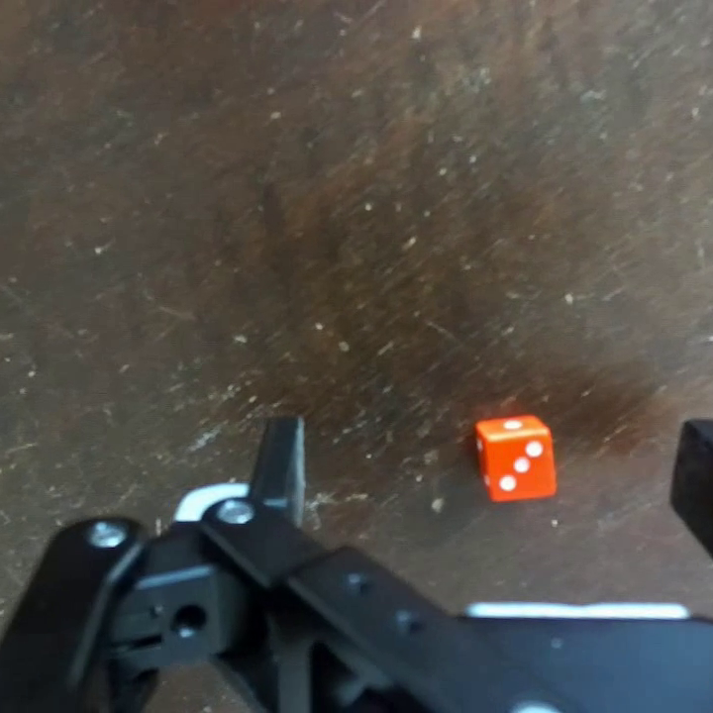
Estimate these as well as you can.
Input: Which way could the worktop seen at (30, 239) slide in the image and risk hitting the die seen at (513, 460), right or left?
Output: right
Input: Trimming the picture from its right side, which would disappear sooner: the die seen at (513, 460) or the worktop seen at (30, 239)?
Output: the die
